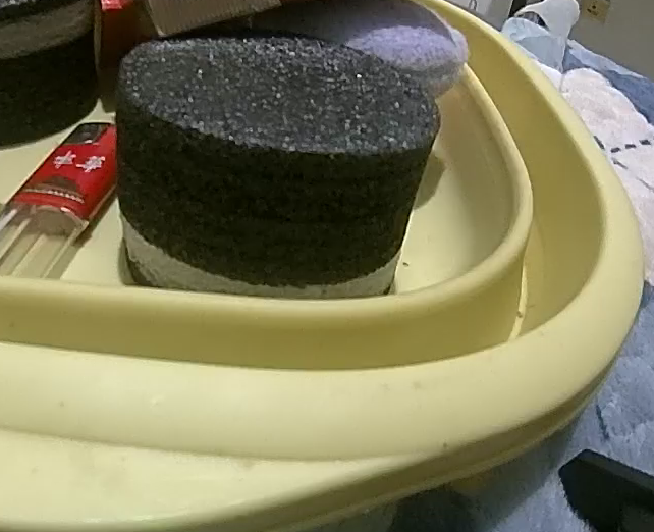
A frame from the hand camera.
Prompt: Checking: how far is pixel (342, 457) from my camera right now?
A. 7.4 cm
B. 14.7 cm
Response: A. 7.4 cm

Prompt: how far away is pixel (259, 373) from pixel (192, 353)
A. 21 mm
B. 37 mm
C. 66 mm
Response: A. 21 mm

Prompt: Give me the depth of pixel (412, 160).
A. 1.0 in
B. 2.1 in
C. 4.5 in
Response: C. 4.5 in

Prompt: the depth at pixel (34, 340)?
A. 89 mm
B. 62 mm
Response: A. 89 mm

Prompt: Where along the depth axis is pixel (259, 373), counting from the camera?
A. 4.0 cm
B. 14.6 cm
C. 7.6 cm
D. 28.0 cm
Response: C. 7.6 cm

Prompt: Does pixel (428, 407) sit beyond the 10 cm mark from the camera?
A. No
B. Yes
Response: A. No

